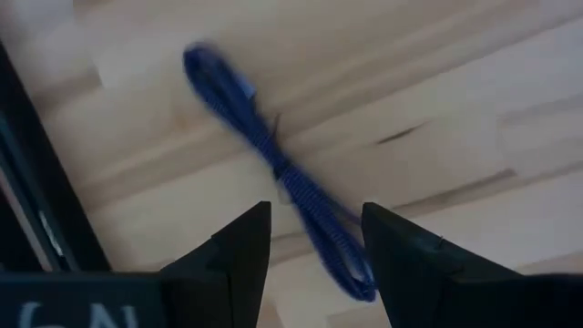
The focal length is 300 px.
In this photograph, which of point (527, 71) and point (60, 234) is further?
point (60, 234)

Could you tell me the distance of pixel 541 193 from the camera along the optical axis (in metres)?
0.154

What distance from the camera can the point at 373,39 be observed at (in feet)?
0.504

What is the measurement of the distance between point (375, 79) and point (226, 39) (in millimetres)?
85

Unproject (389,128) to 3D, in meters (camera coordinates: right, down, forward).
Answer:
(0.052, -0.021, 0.159)

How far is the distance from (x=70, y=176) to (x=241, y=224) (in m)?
0.170

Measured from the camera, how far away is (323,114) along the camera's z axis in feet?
0.534

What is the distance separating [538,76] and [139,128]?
0.220m

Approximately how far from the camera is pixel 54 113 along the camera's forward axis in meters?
0.185

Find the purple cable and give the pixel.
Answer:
(272, 164)

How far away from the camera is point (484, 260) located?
0.214 ft

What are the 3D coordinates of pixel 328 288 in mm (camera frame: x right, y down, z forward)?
(21, 74, 178)

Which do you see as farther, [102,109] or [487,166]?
[102,109]

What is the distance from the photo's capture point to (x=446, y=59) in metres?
0.150

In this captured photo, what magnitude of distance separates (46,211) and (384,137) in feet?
0.686

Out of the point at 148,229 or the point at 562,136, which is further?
the point at 148,229

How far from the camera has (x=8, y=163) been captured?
0.582ft

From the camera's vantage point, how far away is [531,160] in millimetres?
152
